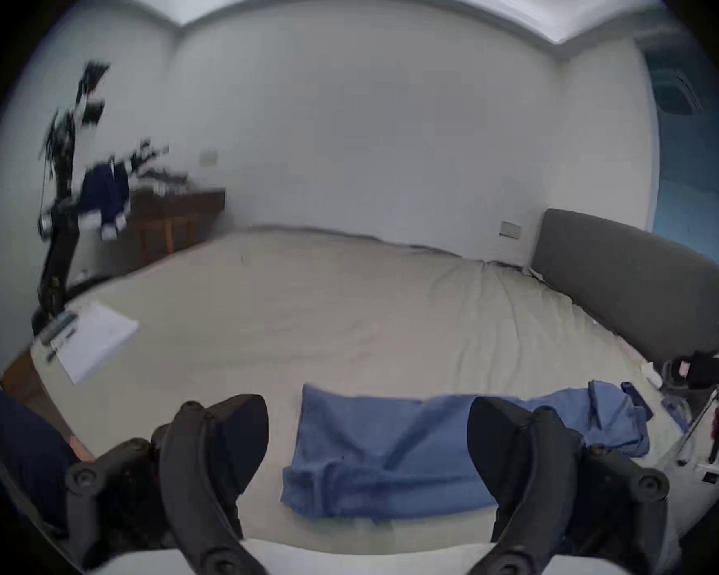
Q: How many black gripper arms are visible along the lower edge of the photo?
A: Two gripper arms
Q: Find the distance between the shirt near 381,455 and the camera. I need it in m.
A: 0.231 m
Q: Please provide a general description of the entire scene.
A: A blue cloth lies on a broad surface covered with a pale sheet, with two black grippers in the foreground. Sheets of white paper rest at the left side, and a grey padded panel stands at the right. Plain white walls form the background, with a dark robotic arm or stand at the far left.
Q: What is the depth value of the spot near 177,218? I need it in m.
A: 1.009 m
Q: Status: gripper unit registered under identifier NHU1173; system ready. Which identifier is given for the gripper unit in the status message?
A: The gripper unit's identifier is NHU1173.
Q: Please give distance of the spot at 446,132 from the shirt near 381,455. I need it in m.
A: 1.588 m
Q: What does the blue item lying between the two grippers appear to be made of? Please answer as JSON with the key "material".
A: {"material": "fabric"}
